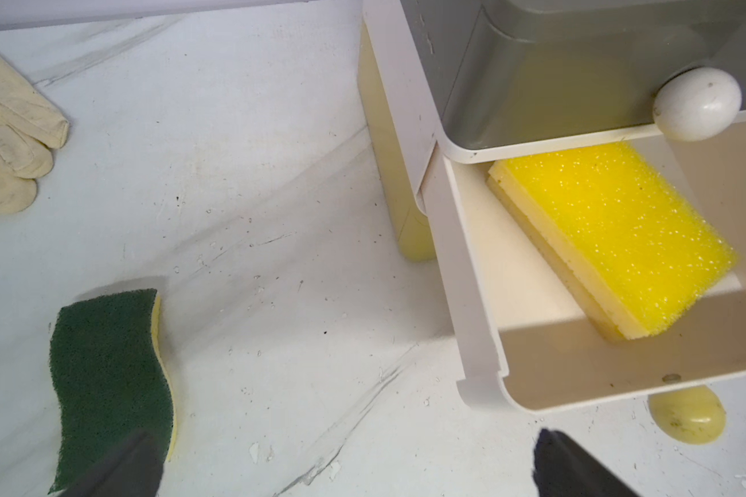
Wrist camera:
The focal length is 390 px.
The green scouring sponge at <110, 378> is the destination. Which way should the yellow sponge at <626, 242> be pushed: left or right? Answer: left
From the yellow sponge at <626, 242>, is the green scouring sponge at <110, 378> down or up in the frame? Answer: down
